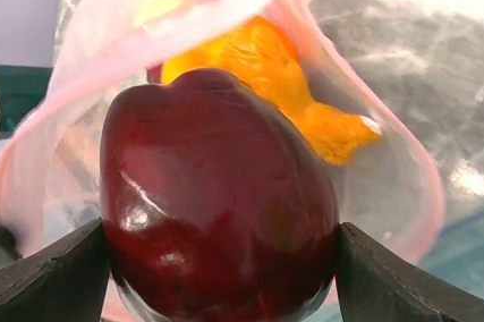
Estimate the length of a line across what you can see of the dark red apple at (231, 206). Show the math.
Physical size ≈ 6.4 cm
Endpoints: (108, 237), (330, 182)
Size in the image = √((330 - 108)² + (237 - 182)²) = 229 px
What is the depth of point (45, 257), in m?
0.106
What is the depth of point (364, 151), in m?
0.275
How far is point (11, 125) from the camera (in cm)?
48.0
